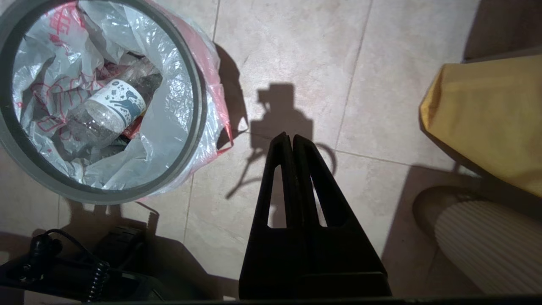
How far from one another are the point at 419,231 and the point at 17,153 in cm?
76.2

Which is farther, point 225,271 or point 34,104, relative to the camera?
point 225,271

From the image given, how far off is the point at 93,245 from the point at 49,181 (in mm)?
417

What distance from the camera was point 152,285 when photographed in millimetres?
473

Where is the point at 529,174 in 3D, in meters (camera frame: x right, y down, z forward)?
(0.398, 0.030, 0.419)

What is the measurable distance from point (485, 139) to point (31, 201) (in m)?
0.967

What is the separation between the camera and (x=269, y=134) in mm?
613

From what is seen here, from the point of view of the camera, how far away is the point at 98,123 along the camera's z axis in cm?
39.6

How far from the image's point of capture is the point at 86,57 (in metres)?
0.361

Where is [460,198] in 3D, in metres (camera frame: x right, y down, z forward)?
(0.378, 0.088, 0.543)

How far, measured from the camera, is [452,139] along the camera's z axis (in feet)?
1.688

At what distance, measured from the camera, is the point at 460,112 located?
1.596 feet

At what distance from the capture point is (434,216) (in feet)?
1.832

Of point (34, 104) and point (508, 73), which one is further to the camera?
point (508, 73)

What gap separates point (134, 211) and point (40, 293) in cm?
25.3

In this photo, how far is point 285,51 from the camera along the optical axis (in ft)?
1.871

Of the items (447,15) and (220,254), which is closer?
(447,15)
